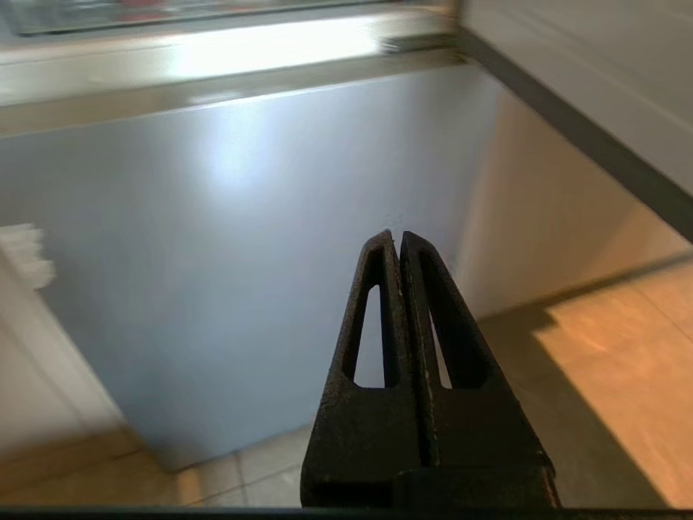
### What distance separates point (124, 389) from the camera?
733 millimetres

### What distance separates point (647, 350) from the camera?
1158 millimetres

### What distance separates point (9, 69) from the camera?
459 millimetres

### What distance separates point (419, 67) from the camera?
550 millimetres

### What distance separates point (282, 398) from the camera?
903 millimetres

